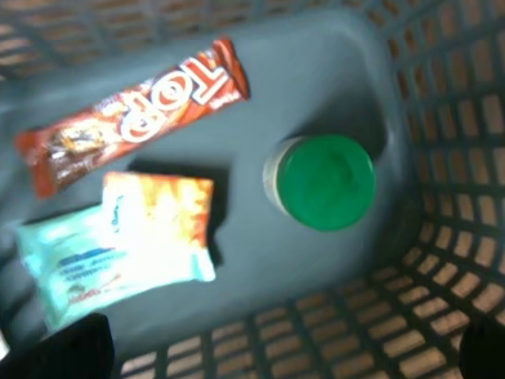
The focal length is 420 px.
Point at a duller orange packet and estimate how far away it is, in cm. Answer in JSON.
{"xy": [65, 150], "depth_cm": 31.1}
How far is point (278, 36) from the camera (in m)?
0.351
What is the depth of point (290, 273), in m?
0.370
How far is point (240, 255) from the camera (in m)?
0.360
